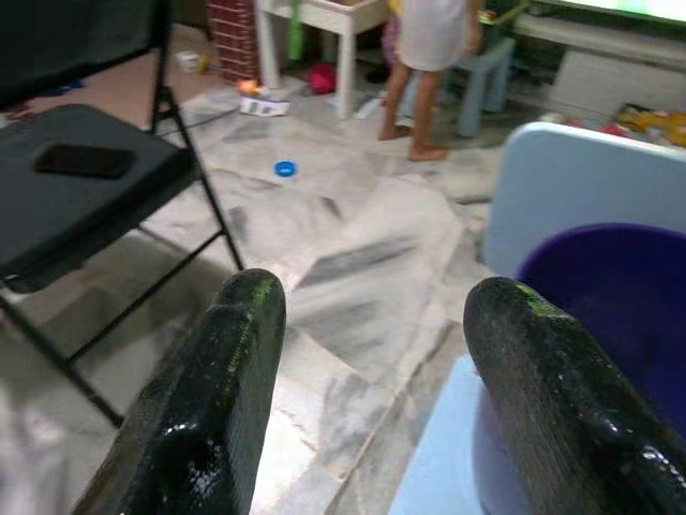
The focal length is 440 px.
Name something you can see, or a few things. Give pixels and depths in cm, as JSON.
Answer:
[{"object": "black folding chair", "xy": [75, 192], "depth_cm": 79.5}]

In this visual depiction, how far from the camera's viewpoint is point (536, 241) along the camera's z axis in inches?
20.73

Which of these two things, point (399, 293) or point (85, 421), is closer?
point (85, 421)

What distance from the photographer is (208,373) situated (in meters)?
0.061

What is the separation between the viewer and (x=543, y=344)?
71 millimetres

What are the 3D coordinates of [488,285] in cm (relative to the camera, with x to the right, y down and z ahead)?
(3.2, 0.7, 9.7)

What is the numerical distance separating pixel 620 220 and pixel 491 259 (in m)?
0.149

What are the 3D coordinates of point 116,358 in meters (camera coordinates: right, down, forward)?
(-0.523, 0.235, 1.002)

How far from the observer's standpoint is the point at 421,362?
1.012 metres

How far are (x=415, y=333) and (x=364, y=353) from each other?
0.137 m

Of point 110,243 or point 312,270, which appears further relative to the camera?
point 312,270

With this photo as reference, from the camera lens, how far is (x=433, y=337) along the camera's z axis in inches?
41.68

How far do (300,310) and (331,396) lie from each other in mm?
245

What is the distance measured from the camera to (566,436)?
61 millimetres

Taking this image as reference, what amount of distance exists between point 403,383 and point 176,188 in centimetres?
63.2

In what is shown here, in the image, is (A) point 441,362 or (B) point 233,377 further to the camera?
(A) point 441,362

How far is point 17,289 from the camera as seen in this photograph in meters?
0.713

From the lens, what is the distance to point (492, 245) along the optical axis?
1.822 ft
